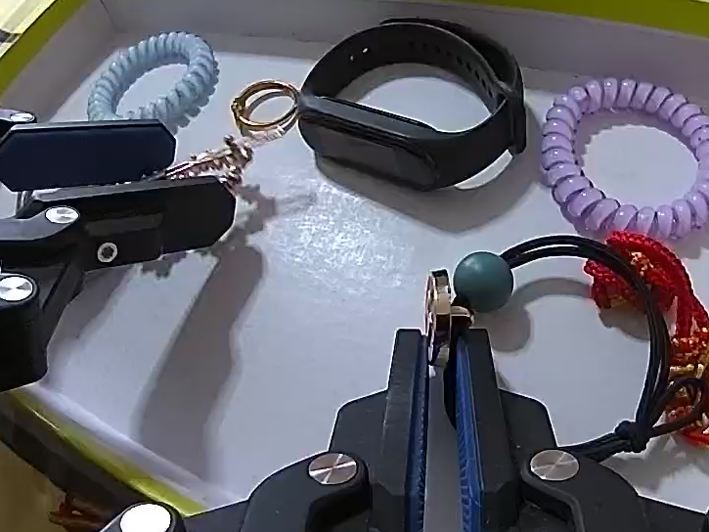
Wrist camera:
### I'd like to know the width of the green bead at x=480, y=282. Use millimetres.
13 mm

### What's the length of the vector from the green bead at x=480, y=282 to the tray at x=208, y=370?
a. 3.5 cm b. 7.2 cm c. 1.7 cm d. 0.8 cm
b

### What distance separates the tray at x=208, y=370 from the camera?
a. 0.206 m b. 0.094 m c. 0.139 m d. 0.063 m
c

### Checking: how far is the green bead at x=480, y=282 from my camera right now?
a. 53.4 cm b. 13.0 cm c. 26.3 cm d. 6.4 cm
b

